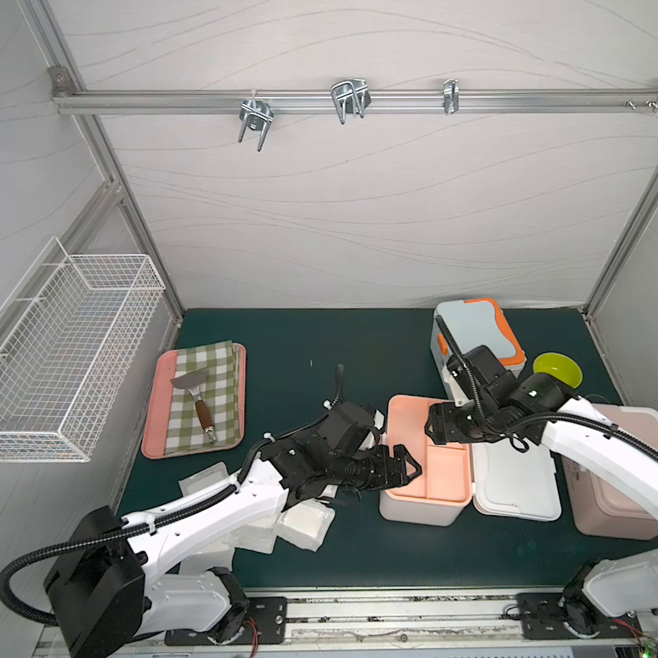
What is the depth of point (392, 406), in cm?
88.5
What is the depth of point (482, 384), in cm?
60.9
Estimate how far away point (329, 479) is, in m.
0.600
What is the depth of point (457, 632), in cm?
74.3
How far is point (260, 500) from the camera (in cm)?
51.7
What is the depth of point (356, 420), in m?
0.608
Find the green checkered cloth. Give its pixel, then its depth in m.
(221, 392), 1.050 m
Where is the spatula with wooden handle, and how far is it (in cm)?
(198, 378), 108.2 cm
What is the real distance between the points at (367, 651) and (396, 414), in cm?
41.1
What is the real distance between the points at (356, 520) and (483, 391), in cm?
42.4
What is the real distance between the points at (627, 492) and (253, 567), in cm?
65.1
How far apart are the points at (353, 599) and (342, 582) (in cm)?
3.5
